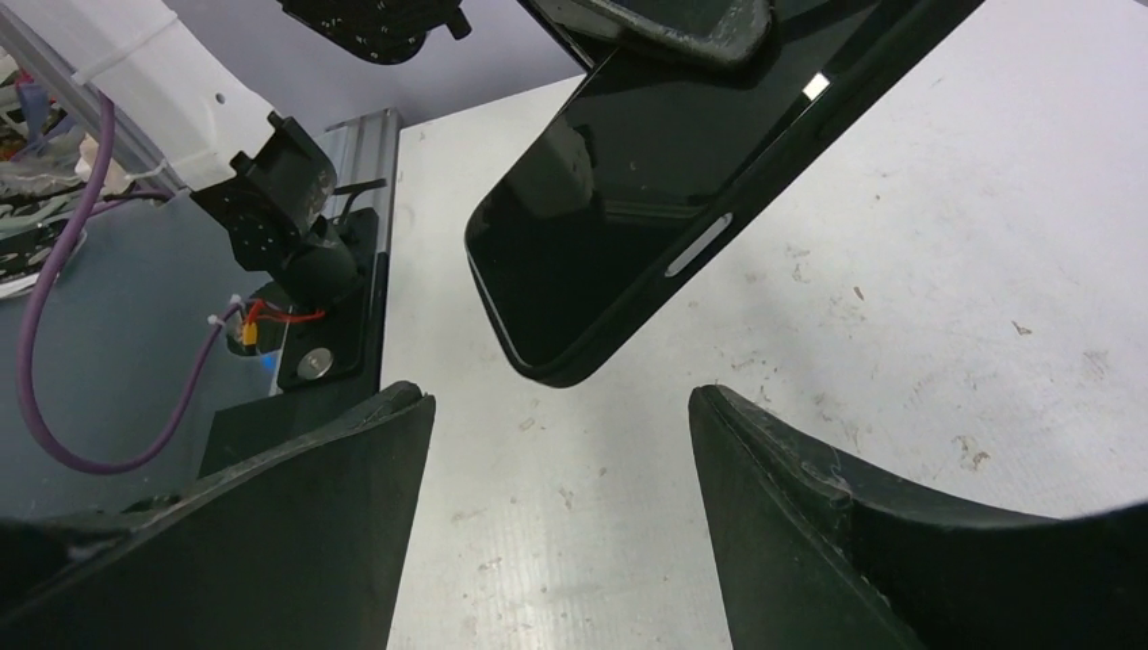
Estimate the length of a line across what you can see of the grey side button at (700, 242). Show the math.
Real size ≈ 1.9 cm
Edge pixels: (666, 276), (731, 213)
Size in the image = √((731 − 666)² + (276 − 213)²) = 91 px
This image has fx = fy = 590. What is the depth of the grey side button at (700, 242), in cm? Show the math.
Depth = focal length × real size ÷ size in the image = 590 × 1.9 ÷ 91 = 12.3 cm
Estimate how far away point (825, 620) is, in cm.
7.5
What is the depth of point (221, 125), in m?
0.371
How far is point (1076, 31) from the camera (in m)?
0.508
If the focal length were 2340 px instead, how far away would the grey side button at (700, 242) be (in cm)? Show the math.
Depth = focal length × real size ÷ size in the image = 2340 × 1.9 ÷ 91 = 48.9 cm
